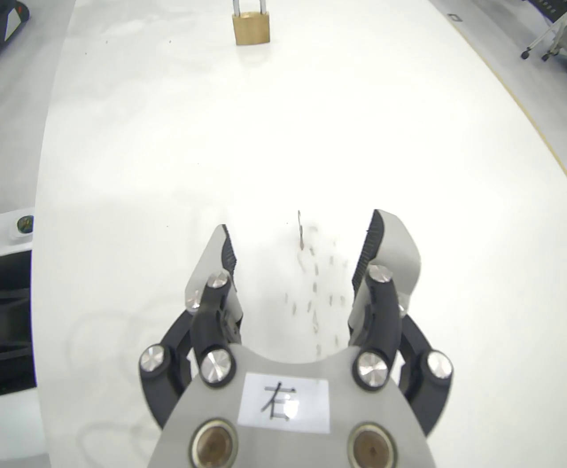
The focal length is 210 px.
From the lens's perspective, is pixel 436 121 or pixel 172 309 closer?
pixel 172 309

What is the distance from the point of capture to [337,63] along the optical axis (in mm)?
256

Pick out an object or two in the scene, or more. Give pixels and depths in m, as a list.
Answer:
- padlock [252,29]: 0.247 m
- key [300,229]: 0.184 m
- bench [133,133]: 0.217 m

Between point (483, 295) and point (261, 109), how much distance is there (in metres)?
0.276

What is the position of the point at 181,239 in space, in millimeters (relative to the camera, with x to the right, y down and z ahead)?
(-90, 15, 180)

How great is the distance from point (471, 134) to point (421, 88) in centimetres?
7.9

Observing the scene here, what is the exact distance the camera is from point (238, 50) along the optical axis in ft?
0.855

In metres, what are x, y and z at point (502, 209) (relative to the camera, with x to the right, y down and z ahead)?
(0.213, -0.011, 0.198)

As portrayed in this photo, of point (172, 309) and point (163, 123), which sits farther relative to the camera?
point (163, 123)

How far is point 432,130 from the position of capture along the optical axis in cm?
22.6

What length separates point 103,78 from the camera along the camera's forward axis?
0.245m

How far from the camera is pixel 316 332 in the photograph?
158mm

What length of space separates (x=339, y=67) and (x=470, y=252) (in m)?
0.248

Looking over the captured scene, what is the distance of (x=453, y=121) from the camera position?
0.760 feet

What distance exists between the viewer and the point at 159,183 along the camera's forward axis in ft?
0.648

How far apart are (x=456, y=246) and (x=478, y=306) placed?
53 millimetres

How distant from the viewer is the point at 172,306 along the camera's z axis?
0.531 feet
